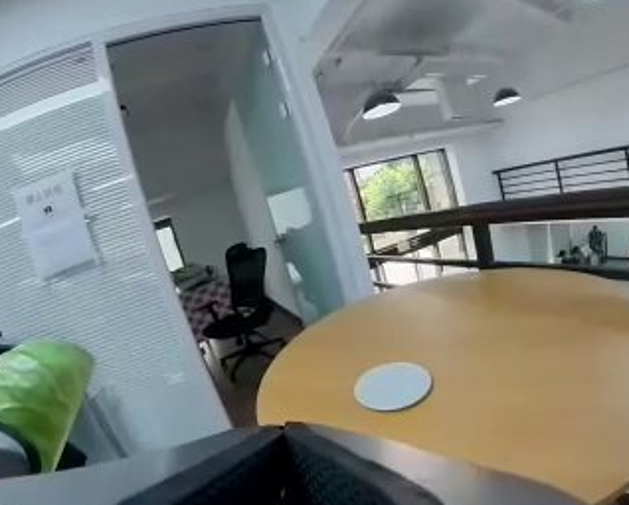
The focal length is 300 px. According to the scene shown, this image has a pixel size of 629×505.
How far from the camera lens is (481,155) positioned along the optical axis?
253.71 inches

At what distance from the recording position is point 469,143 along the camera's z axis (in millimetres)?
6370

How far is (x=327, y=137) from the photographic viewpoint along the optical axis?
1.620 metres

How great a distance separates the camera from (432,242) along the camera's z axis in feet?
20.688

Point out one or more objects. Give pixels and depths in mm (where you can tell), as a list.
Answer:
- green cabbage [34, 395]
- small flat white dish [396, 387]: 538 mm

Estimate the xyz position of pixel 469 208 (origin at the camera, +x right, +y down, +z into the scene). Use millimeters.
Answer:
(607, -174, 1107)

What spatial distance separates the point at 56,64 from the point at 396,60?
497.9 cm

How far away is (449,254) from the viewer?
6.544m

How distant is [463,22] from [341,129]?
2690 mm

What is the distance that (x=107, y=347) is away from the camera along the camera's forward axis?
3.861ft

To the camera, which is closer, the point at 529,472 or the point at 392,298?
the point at 529,472

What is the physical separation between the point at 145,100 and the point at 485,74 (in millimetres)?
5346

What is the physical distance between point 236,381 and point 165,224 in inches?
105.69

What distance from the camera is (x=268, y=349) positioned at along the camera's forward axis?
103.31 inches

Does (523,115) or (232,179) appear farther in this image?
(523,115)

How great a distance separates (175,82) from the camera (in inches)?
124.25

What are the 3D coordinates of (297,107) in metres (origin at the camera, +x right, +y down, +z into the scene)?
(-0.084, -0.793, 1.556)

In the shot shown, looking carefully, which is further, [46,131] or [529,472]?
[46,131]
